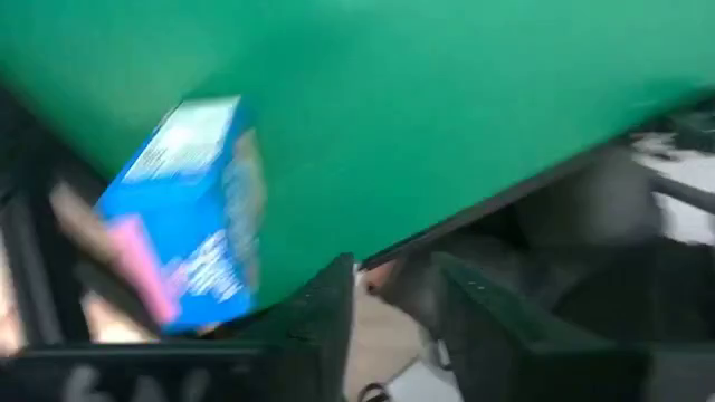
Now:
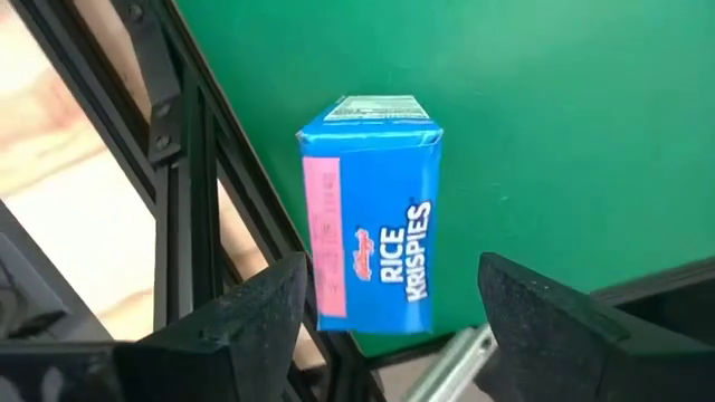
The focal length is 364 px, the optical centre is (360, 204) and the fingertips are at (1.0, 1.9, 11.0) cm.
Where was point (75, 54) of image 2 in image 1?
out of view
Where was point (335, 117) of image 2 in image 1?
[135, 174]
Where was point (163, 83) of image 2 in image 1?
out of view
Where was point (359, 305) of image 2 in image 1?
[192, 309]
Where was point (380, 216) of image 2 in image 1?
[186, 246]
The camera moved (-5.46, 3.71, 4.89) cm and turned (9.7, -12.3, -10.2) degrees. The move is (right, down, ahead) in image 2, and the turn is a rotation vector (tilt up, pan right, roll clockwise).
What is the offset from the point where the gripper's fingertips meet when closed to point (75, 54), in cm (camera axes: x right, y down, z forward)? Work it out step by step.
In image 1: out of view, so can't triangulate
Depth by eye ≈ 21.3 cm
Right of the camera ≈ -17.0 cm
Down from the camera ≈ -9.0 cm
From the fingertips = (right, down, depth) - fingertips = (-17.0, -9.0, 21.3) - (1.0, 1.9, 11.0) = (-18.0, -10.9, 10.3) cm
Would closing now pinch that exact spot? no
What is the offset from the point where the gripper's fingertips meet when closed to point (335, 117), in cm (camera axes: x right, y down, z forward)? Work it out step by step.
In image 1: (135, 174)
Lens distortion: small
Without the rotation = (135, 174) rotated by (-9.7, 12.3, 10.2) degrees = (235, 207)
Parallax in x = 235 - 335 = -100 px
Pixels from centre = 235 - 360 = -125 px
Depth = (focal length × move right - pixels from centre × move ahead) / parallax = (364 × (-5.46) - (-125) × 4.89) / (-100) = (-1987.44 - (-611.25)) / (-100) = -1376.19 / (-100) = 13.8 cm
Right of the camera = (x - centre x) × depth / focal length = (335 - 360) × 13.8 / 364 = -0.9 cm
Down from the camera = (y - centre y) × depth / focal length = (117 - 204) × 13.8 / 364 = -3.3 cm
From the fingertips = (right, down, depth) - fingertips = (-0.9, -3.3, 13.8) - (1.0, 1.9, 11.0) = (-1.9, -5.2, 2.8) cm
Would closing now pinch that exact spot? no
